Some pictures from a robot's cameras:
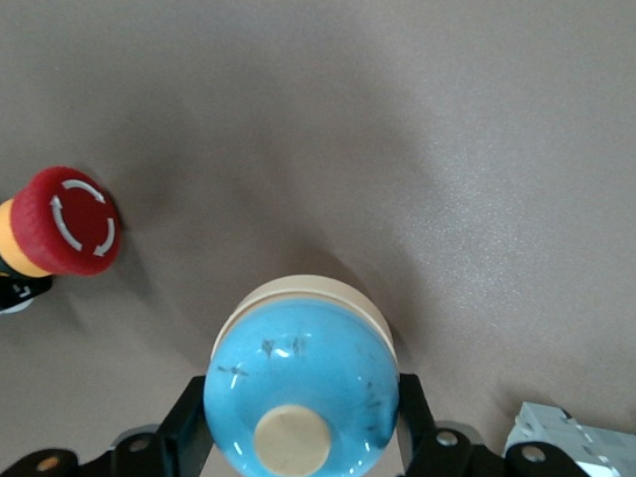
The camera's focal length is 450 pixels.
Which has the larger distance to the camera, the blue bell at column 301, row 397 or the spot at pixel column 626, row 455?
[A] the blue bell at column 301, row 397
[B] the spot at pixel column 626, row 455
B

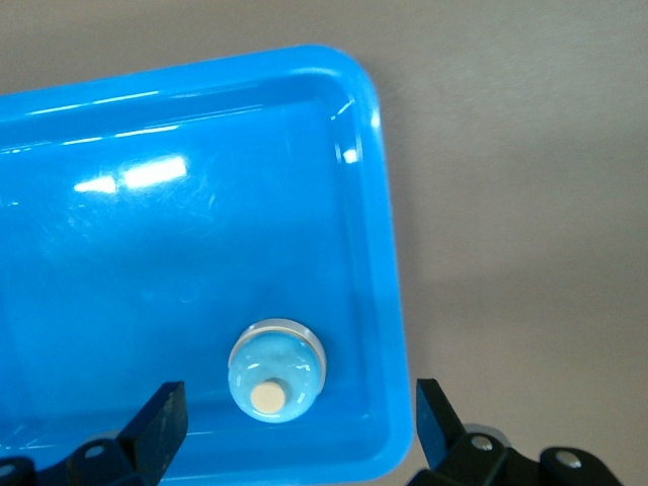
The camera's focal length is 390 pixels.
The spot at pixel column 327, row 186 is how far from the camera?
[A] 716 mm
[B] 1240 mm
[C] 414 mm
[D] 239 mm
D

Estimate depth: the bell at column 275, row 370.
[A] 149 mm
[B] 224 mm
B

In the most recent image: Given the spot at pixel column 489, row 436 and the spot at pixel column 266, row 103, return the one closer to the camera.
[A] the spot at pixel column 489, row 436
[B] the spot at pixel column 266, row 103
A

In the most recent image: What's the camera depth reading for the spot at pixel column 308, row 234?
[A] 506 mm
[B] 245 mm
B

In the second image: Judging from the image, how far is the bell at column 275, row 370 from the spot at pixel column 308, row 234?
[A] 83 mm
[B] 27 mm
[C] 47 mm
A

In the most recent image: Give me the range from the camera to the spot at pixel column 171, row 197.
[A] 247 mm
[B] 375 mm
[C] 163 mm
A

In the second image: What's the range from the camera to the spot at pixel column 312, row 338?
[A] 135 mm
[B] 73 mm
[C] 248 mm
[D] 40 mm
C

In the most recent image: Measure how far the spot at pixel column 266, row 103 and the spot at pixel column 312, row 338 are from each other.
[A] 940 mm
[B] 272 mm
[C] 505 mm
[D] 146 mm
D

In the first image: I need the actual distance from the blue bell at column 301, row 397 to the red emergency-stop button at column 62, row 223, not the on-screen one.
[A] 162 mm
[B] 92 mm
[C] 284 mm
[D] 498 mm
B

